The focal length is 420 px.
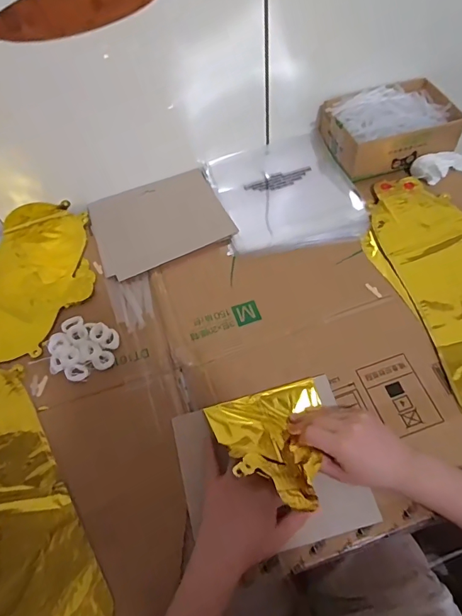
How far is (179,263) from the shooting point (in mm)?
629

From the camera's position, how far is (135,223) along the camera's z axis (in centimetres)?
67.1

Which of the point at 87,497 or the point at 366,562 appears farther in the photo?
the point at 366,562

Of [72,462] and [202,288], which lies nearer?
[72,462]

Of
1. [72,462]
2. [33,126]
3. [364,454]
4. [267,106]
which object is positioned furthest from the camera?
[267,106]

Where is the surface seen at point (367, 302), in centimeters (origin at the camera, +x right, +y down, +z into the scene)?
(18.6, -0.8, 56.9)

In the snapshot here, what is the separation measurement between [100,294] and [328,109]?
1.492 feet

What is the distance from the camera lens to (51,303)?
596 mm

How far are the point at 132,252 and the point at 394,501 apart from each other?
476 millimetres

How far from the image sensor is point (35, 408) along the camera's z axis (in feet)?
1.71

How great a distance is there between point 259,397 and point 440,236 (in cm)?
36.2

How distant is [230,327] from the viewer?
0.56 metres

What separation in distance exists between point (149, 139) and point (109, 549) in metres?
0.58

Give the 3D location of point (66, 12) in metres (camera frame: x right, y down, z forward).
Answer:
(-0.183, -0.328, 0.467)

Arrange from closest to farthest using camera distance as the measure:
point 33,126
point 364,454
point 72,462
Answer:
1. point 364,454
2. point 72,462
3. point 33,126

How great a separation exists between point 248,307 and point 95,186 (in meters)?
0.34

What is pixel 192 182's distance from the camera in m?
0.70

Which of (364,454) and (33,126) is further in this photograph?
(33,126)

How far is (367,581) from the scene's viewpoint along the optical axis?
0.53m

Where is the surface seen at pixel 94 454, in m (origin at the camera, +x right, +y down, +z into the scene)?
(-0.158, 0.169, 0.484)

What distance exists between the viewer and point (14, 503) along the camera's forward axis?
46.8 cm

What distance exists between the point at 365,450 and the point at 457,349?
19.2cm

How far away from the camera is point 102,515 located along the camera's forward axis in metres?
0.45
